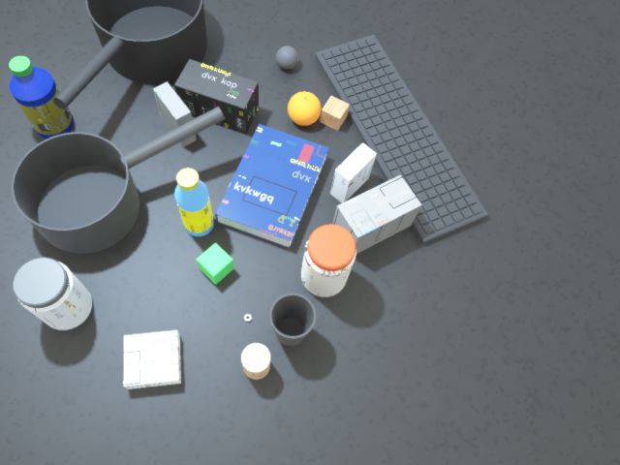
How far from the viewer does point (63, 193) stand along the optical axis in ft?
3.081

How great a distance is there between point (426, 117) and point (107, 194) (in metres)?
0.585

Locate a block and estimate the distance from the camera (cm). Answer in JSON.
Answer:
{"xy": [215, 263], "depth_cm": 86.9}

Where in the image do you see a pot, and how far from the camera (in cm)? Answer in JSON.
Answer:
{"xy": [87, 186], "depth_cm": 94.7}

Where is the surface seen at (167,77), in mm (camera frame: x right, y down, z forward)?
(-263, -286, 1035)

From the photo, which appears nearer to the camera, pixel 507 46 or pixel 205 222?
pixel 205 222

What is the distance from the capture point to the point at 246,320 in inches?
34.31

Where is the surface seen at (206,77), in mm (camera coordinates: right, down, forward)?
(-177, -265, 967)

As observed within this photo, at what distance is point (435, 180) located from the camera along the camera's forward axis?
98.6cm

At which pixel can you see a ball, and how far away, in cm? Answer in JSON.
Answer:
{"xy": [287, 57], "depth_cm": 104.8}

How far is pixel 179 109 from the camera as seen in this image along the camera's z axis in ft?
3.044

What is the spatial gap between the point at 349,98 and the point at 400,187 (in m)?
0.239

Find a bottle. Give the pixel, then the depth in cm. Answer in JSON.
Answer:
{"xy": [194, 203], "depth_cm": 82.9}

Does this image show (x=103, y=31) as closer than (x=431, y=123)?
Yes

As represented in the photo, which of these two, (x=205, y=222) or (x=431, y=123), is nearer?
(x=205, y=222)

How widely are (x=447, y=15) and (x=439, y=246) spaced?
527 mm

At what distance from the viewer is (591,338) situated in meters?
0.904

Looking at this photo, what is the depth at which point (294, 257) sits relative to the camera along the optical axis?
0.926 m

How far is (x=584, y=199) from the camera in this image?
3.320ft

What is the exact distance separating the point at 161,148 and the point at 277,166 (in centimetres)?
19.5

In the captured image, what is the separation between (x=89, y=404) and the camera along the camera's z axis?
81.0 cm
